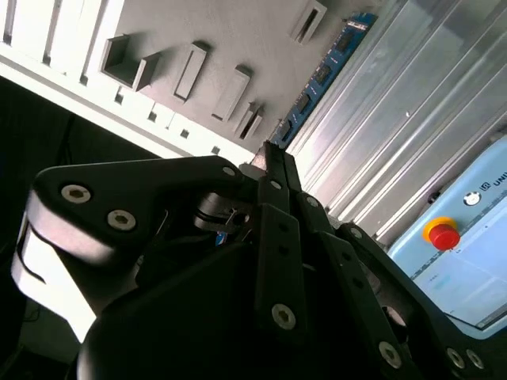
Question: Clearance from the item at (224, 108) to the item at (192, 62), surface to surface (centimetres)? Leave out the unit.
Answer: 3

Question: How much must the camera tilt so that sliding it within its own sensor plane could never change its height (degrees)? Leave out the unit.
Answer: 31

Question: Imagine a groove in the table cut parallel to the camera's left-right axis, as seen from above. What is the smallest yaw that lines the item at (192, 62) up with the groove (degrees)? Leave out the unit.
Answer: 62

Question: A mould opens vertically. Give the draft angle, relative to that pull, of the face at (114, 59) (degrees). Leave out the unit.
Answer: 2

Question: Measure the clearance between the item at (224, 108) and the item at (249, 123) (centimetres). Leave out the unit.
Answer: 1

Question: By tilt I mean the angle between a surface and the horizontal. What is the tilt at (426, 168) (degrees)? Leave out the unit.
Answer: 0

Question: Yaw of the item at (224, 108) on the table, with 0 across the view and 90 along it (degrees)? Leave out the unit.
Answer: 60

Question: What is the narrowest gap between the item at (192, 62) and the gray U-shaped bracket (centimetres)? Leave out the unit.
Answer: 2

